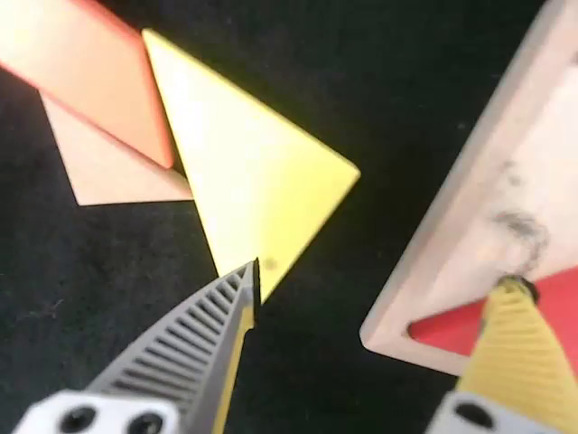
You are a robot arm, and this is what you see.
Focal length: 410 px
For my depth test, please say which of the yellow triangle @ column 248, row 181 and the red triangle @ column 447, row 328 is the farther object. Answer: The red triangle.
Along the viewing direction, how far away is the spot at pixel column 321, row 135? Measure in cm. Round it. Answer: 12 centimeters.
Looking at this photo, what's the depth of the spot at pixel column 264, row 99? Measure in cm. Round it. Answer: 12 centimeters.
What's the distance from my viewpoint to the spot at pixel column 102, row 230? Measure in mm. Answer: 136 millimeters.
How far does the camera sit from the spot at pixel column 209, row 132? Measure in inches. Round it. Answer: 5 inches.
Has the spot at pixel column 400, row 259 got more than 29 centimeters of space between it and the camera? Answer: No.
